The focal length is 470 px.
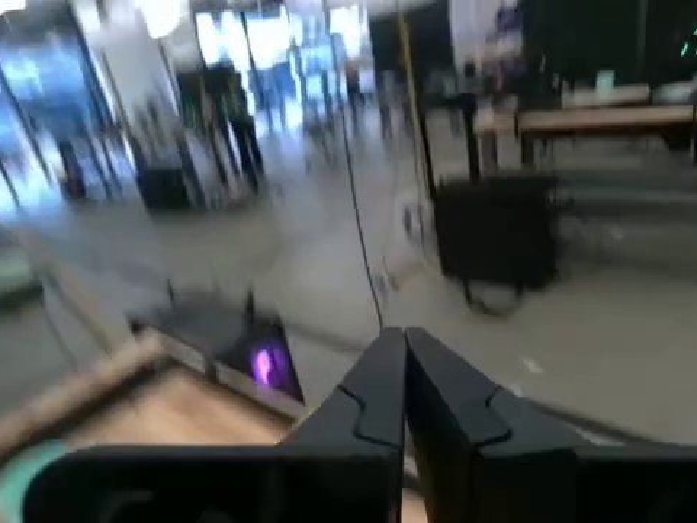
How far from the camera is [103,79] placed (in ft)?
14.438

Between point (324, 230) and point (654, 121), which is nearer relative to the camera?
point (654, 121)

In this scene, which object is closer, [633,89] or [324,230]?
[633,89]

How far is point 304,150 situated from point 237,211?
3.398 feet

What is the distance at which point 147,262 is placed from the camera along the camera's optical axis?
3.579 metres

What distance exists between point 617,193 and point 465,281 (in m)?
0.959

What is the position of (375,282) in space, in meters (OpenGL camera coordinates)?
(0.161, -0.125, -2.761)

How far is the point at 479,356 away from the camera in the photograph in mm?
2127

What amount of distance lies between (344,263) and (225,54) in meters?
2.741

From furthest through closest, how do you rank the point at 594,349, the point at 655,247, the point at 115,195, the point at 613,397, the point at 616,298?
the point at 115,195, the point at 655,247, the point at 616,298, the point at 594,349, the point at 613,397

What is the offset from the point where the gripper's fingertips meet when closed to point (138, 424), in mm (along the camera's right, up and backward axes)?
(-350, -242, -650)

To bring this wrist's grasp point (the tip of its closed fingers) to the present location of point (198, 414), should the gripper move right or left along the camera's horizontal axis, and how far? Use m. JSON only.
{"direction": "left", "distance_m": 0.254}

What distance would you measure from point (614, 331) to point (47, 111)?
4.853 m

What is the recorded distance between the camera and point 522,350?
6.906 ft

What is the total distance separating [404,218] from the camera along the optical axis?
348.8 cm

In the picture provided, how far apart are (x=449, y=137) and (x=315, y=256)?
1178mm

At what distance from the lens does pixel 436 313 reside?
2.494 meters

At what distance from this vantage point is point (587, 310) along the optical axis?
7.484ft

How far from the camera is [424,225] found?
3285 mm

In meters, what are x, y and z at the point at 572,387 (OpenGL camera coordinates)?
(0.915, -0.512, -1.864)

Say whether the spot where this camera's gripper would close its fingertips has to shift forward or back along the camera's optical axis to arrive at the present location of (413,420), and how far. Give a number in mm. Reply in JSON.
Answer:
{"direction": "back", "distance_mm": 20}

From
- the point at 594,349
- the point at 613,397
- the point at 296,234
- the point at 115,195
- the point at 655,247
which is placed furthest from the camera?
the point at 115,195

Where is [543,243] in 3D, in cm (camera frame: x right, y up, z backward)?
(98.4, 9.1, -232.2)

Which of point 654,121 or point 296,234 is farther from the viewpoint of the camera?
point 296,234

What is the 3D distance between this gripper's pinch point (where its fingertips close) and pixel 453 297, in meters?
2.575

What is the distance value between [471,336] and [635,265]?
43.31 inches

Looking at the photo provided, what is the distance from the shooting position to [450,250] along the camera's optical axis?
2.579 m
